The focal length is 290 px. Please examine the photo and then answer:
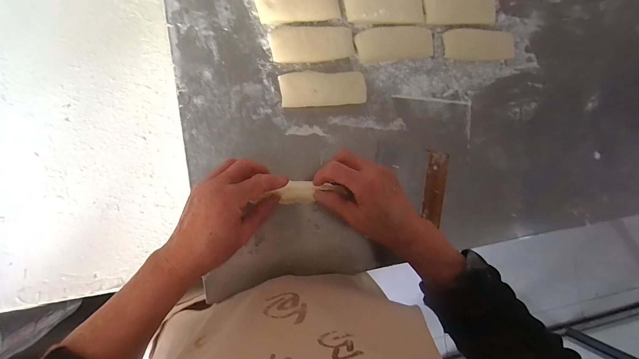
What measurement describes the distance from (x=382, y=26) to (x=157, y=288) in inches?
17.89

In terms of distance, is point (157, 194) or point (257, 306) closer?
point (257, 306)

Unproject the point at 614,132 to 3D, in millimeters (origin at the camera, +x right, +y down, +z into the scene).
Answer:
(509, -80, 496)

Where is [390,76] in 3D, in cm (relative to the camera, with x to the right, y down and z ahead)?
(11.1, -16.1, 44.8)

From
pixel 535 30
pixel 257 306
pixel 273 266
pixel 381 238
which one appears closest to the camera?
pixel 257 306

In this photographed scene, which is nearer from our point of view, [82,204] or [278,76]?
[278,76]

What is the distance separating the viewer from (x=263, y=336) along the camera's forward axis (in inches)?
10.15

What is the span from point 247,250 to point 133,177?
30.1cm

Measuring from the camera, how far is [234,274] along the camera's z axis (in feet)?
1.32

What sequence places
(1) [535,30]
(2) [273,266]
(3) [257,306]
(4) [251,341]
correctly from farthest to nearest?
(1) [535,30]
(2) [273,266]
(3) [257,306]
(4) [251,341]

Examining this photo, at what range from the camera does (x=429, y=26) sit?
46.1 cm

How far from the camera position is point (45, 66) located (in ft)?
1.73

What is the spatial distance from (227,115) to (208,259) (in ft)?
0.66

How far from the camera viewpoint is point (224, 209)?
29.8 centimetres

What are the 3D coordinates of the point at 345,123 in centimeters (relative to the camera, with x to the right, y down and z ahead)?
(3.9, -8.4, 43.0)

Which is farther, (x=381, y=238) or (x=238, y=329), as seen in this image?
(x=381, y=238)

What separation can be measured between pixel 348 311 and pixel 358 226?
9.6 centimetres

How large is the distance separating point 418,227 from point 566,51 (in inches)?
17.73

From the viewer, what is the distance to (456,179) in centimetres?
44.2

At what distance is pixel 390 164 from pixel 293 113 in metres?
0.16

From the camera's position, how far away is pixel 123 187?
53.6cm

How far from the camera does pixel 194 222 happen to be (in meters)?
0.30

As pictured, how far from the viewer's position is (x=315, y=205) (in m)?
0.43
